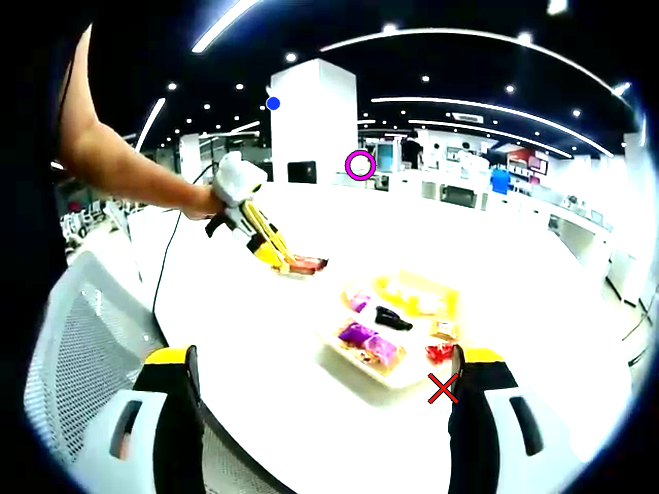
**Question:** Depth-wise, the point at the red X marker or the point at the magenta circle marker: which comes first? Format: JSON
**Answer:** {"result": "point at the red X marker"}

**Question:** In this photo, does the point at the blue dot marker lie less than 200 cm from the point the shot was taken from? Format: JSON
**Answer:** {"result": false}

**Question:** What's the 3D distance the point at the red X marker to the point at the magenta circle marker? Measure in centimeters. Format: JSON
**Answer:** {"result_cm": 286.1}

